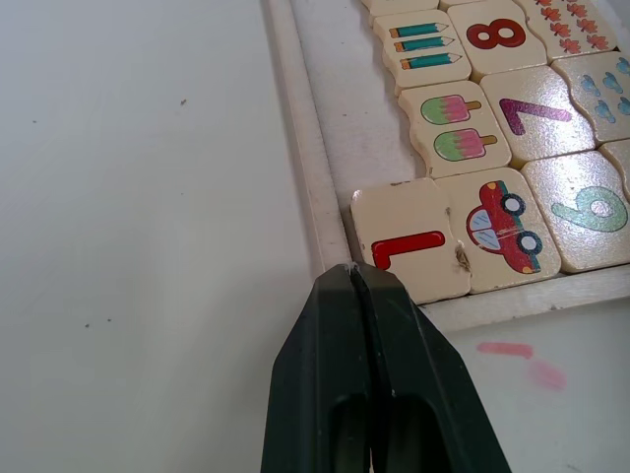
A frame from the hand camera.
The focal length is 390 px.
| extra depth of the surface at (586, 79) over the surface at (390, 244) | 0.9 inches |
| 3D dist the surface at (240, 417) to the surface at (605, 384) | 3.6 inches |
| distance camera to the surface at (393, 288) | 3.3 inches |
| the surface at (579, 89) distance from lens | 5.0 inches |
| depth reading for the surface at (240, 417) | 3.7 inches |
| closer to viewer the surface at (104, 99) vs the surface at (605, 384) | The surface at (605, 384) |
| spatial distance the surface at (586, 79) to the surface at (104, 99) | 6.5 inches |
